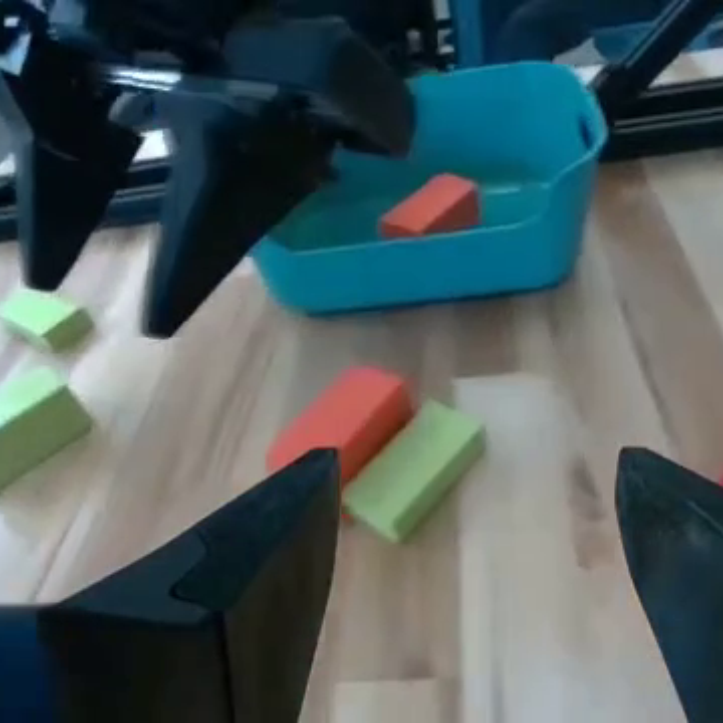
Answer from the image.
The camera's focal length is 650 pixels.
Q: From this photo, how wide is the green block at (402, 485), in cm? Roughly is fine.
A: 3 centimeters
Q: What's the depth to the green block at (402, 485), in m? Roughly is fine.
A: 0.26 meters
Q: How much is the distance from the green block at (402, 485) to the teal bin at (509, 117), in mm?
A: 260 millimeters
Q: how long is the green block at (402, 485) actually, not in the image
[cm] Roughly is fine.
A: 6 centimeters
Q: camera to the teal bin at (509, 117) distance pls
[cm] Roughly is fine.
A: 41 centimeters
